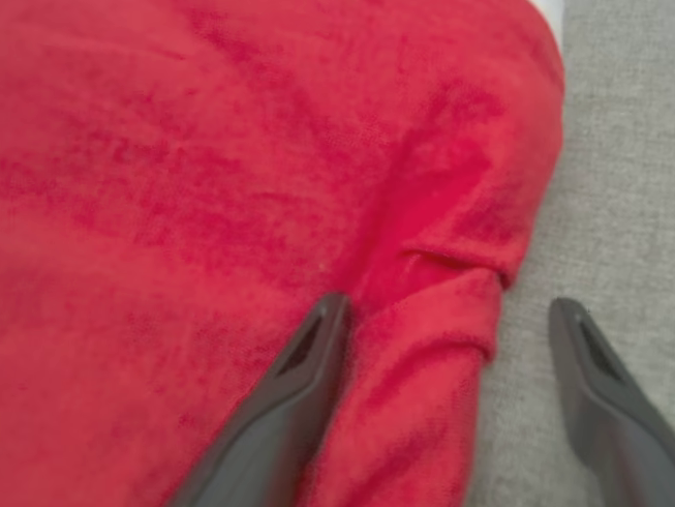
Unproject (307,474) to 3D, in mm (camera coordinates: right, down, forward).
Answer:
(-5, 35, 81)

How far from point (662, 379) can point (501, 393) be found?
0.029 meters

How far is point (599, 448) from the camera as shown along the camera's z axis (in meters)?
0.070

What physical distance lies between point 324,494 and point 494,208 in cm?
5.8

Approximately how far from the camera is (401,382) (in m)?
0.086

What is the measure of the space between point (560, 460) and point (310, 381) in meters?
0.044

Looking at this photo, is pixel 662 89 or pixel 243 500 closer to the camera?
pixel 243 500

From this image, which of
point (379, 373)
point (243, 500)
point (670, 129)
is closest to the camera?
point (243, 500)

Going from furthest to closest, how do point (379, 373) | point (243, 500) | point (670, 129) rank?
point (670, 129), point (379, 373), point (243, 500)

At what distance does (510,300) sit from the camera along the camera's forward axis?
0.097 meters

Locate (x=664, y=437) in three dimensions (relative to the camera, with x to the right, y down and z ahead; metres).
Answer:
(0.046, 0.026, 0.063)

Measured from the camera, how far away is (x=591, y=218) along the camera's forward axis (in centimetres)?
10.4

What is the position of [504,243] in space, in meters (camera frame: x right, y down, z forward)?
(0.033, -0.002, 0.097)

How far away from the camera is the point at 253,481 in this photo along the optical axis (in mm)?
69

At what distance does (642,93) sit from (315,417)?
11.9 centimetres

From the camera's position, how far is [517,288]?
0.098m

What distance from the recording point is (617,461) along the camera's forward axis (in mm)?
63

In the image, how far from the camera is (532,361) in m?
0.089

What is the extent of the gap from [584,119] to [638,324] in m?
0.062

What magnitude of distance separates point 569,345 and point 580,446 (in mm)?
17

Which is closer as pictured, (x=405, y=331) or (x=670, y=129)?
(x=405, y=331)

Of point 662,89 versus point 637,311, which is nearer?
point 637,311

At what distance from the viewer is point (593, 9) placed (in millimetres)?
160
